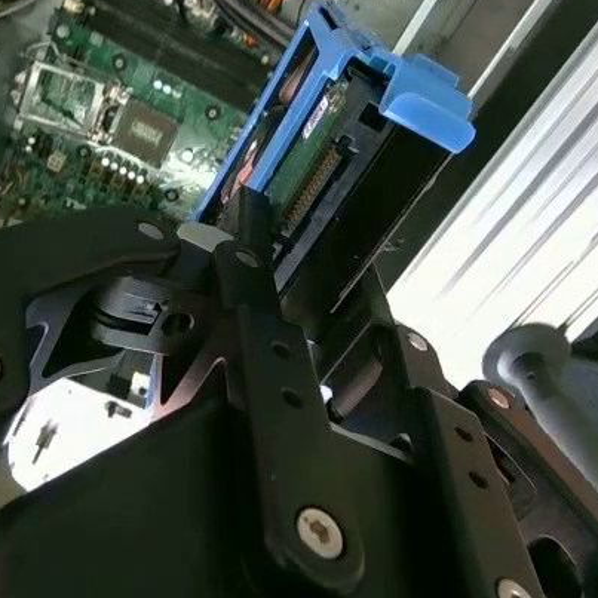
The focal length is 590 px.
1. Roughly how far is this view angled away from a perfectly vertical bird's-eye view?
approximately 33°
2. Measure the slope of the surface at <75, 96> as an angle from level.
approximately 3°
